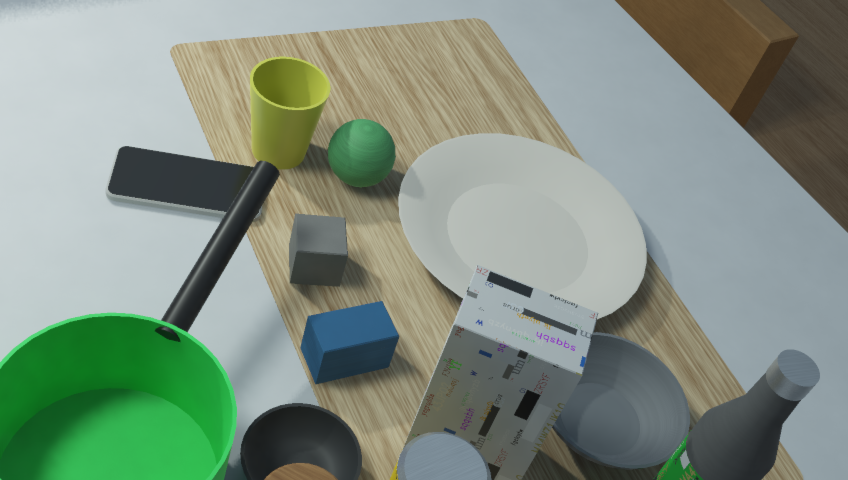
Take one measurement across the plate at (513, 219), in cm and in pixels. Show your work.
Physical span ~ 25.1 cm
Endpoints: (399, 202), (644, 240)
Span in the image = sqrt((644 - 399)**2 + (240 - 202)**2) = 248 px
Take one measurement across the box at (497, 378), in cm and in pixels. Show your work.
Physical span ~ 9.5 cm
Endpoints: (440, 356), (564, 405)
Span in the image = sqrt((564 - 440)**2 + (405 - 356)**2) = 133 px
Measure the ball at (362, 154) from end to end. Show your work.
Physical span ~ 6.4 cm
Endpoints: (362, 119), (362, 186)
Span in the image = 186 - 119 = 67 px
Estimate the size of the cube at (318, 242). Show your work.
Physical span ~ 6.1 cm
Endpoints: (316, 284), (320, 216)
Span in the image = sqrt((320 - 316)**2 + (284 - 216)**2) = 68 px
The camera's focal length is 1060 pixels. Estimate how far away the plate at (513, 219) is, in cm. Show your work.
Distance = focal length * physical span / span in the image = 1060 * 25.1 / 248 = 107.3 cm
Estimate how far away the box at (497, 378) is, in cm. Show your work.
Distance = focal length * physical span / span in the image = 1060 * 9.5 / 133 = 75.7 cm
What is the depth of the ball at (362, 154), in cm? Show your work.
Distance = focal length * physical span / span in the image = 1060 * 6.4 / 67 = 101.3 cm
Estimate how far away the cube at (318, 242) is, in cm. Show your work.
Distance = focal length * physical span / span in the image = 1060 * 6.1 / 68 = 95.1 cm
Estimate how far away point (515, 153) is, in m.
1.115
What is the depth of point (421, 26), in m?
1.257
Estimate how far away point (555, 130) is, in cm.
118.4
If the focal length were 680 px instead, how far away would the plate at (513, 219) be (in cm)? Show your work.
Distance = focal length * physical span / span in the image = 680 * 25.1 / 248 = 68.8 cm
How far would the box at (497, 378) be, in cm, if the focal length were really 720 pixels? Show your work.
Distance = focal length * physical span / span in the image = 720 * 9.5 / 133 = 51.4 cm
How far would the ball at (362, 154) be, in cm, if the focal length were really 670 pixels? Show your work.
Distance = focal length * physical span / span in the image = 670 * 6.4 / 67 = 64.0 cm
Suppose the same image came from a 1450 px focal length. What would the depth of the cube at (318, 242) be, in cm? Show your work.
Distance = focal length * physical span / span in the image = 1450 * 6.1 / 68 = 130.1 cm
